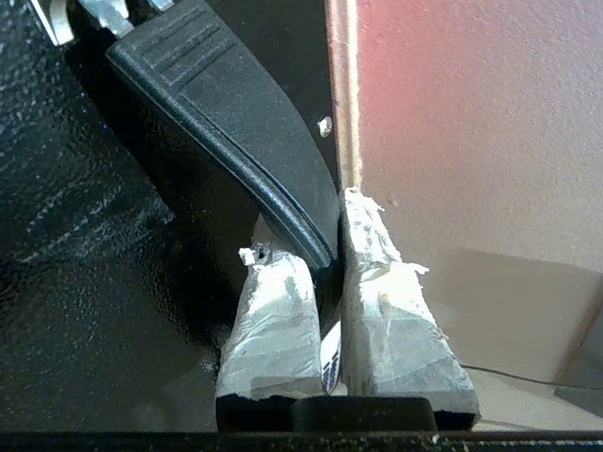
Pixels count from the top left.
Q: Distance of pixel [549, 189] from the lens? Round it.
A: 33 centimeters
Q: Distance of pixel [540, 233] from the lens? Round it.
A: 36 centimeters
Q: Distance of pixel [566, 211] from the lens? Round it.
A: 33 centimeters
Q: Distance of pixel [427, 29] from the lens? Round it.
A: 32 centimeters
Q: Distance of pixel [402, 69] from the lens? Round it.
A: 35 centimeters
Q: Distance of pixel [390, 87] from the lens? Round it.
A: 36 centimeters
